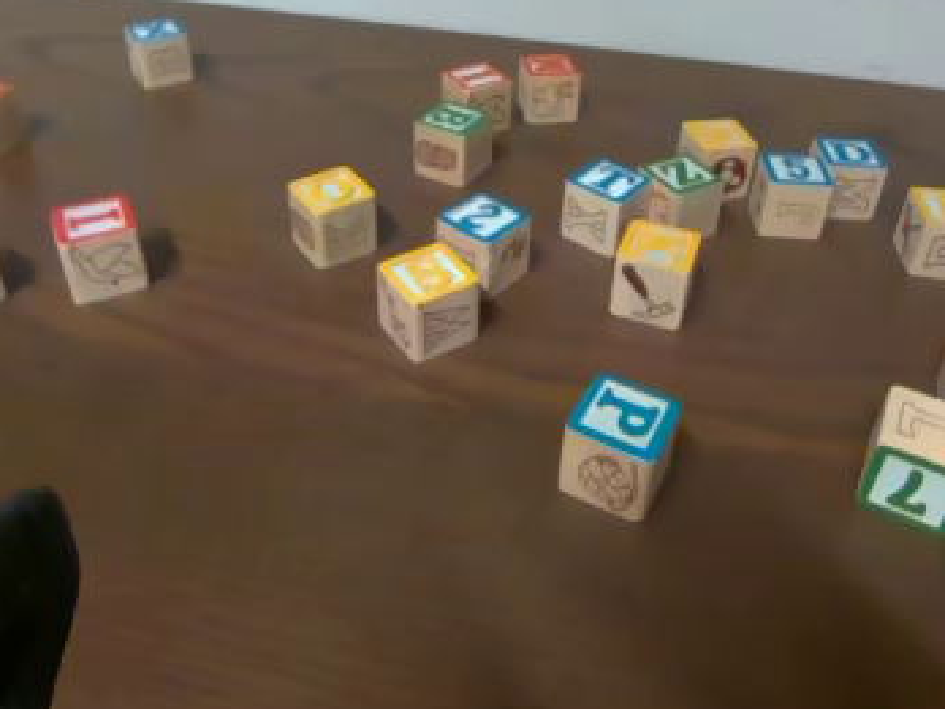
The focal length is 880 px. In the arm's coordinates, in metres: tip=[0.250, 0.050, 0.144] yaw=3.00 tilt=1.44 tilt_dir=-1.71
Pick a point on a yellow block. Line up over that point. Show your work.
Yellow block: pixel (329, 188)
Spot straight below the gripper: below the picture
Gap right in the picture ≈ -0.075 m
Gap up in the picture ≈ 0.273 m
Picture right, in the arm's axes = (cos(yaw), sin(yaw)) = (cos(3.00), sin(3.00)) = (-0.990, 0.141)
Picture up, in the arm's axes = (-sin(yaw), cos(yaw)) = (-0.141, -0.990)
Move = gap right × picture right + gap up × picture up = -0.075 × (-0.990, 0.141) + 0.273 × (-0.141, -0.990) = (0.036, -0.281) m
Target = tip + move = (0.250, 0.050) + (0.036, -0.281) = (0.286, -0.231) m
Length of the move = √(0.036² + (-0.281)²) = 0.283 m
Lined up to begin with (within 0.02 m)? 0.283 ≥ 0.02, so no
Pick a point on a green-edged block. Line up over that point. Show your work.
Green-edged block: pixel (908, 487)
Spot straight below the gripper: below the picture
Gap right in the picture ≈ 0.132 m
Gap up in the picture ≈ 0.133 m
Picture right, in the arm's axes = (cos(yaw), sin(yaw)) = (cos(3.00), sin(3.00)) = (-0.990, 0.141)
Picture up, in the arm's axes = (-sin(yaw), cos(yaw)) = (-0.141, -0.990)
Move = gap right × picture right + gap up × picture up = 0.132 × (-0.990, 0.141) + 0.133 × (-0.141, -0.990) = (-0.149, -0.113) m
Target = tip + move = (0.250, 0.050) + (-0.149, -0.113) = (0.101, -0.063) m
Length of the move = √((-0.149)² + (-0.113)²) = 0.187 m
Lined up to begin with (within 0.02 m)? 0.187 ≥ 0.02, so no
